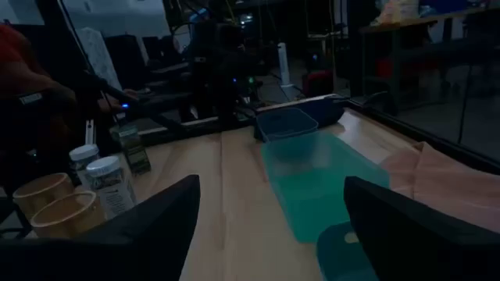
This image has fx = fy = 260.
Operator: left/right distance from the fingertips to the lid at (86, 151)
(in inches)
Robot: 11.7 inches to the left.
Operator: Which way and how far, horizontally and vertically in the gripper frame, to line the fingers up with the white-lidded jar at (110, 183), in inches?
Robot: Move 8.6 inches to the left and 5.2 inches down.
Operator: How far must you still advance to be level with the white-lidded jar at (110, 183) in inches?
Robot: Roughly 8.9 inches ahead of the tips.
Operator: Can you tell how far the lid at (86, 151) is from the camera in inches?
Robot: Around 17.2 inches.
